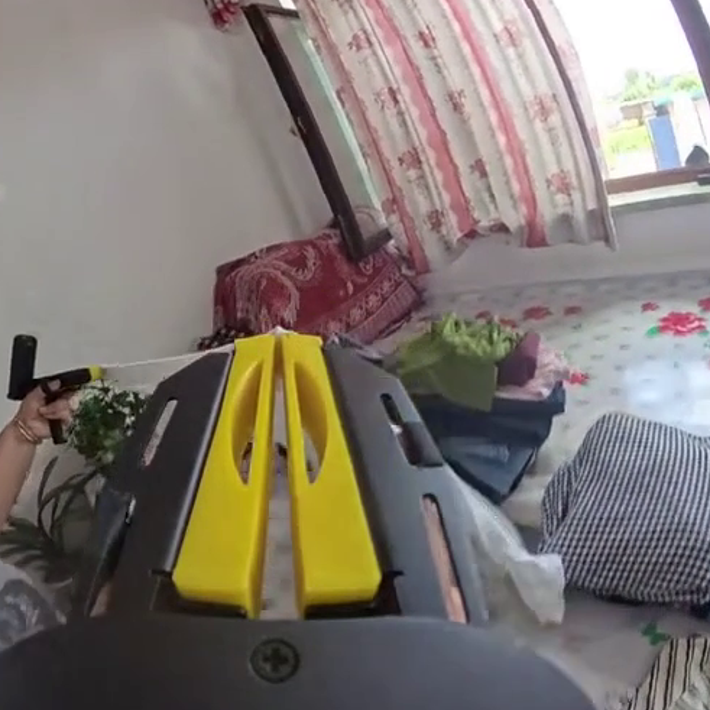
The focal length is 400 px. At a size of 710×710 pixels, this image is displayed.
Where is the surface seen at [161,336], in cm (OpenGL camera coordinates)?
(-96.9, 9.4, -187.5)

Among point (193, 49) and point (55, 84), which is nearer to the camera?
point (55, 84)

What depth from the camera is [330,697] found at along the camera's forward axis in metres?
0.04

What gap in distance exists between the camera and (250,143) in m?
2.19

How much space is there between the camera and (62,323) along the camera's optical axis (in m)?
1.49

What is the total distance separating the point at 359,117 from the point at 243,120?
2.364ft

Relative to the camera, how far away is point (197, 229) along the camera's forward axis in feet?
6.53

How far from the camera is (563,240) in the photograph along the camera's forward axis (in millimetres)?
1825

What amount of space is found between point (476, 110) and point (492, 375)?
60.60 inches

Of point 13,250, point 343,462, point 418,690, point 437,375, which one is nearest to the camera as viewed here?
point 418,690

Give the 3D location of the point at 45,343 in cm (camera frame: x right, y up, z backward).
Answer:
(-134.1, 4.6, -142.3)

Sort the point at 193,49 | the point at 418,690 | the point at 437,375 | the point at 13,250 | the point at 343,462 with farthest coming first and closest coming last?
the point at 193,49
the point at 13,250
the point at 437,375
the point at 343,462
the point at 418,690

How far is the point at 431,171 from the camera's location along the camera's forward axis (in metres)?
1.99

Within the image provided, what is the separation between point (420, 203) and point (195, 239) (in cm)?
122.7

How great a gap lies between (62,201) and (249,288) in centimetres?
101.1

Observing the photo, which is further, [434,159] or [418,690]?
[434,159]

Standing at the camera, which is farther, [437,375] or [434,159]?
[434,159]

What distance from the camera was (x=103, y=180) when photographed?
5.211 ft

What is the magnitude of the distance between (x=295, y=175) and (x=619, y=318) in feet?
6.53

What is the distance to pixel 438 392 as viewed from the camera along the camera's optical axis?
0.82m

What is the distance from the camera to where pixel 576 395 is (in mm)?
1149

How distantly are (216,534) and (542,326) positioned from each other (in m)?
1.78

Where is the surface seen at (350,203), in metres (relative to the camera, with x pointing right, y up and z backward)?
(-0.002, 0.823, -2.135)
